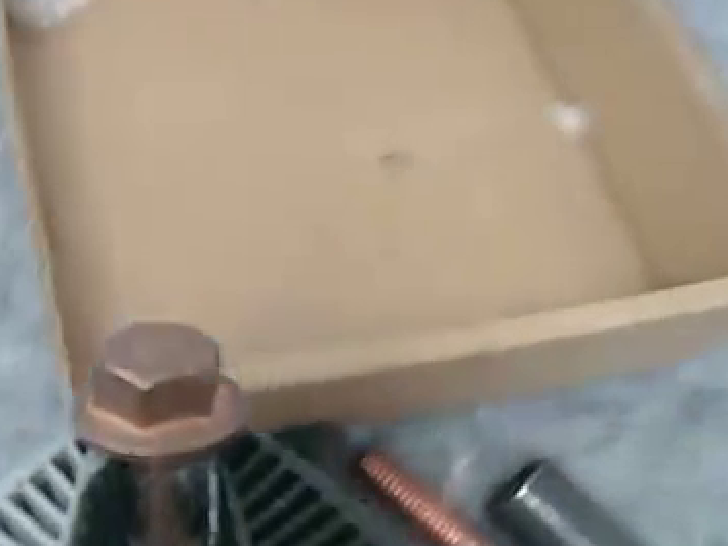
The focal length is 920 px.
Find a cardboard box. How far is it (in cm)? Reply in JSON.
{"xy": [298, 148], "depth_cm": 23.3}
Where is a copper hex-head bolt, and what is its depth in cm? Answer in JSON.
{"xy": [160, 405], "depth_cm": 10.5}
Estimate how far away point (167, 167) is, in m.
0.223
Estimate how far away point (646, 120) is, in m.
0.236
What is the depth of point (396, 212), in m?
0.231
